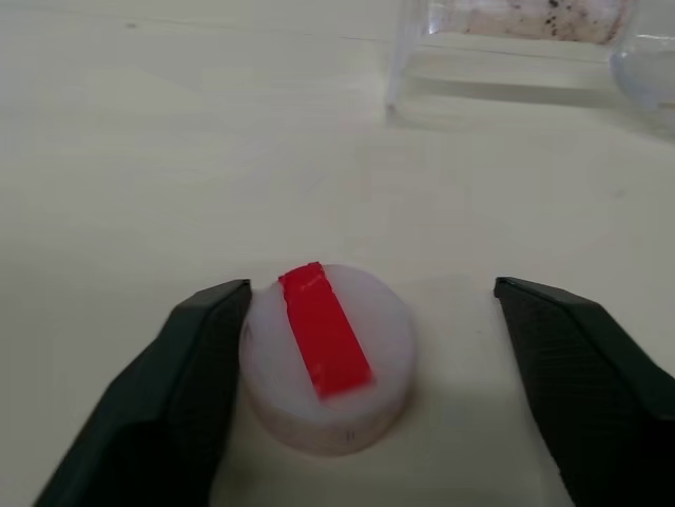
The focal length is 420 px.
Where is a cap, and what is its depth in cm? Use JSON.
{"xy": [326, 354], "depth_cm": 8.9}
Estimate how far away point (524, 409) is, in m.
0.098
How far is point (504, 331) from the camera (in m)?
0.112
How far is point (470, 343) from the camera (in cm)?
10.8
